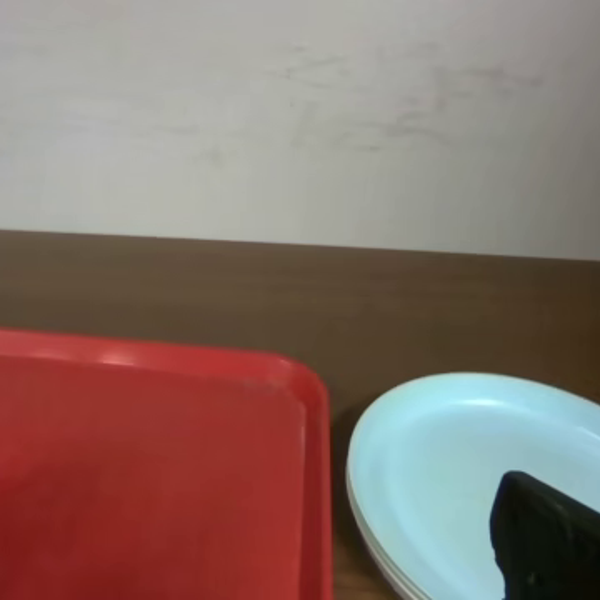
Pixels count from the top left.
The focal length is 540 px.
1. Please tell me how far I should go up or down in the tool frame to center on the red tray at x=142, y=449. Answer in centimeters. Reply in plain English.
Shift 15.3 cm down.
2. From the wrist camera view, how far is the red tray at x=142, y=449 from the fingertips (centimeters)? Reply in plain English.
25.2 cm from the fingertips.
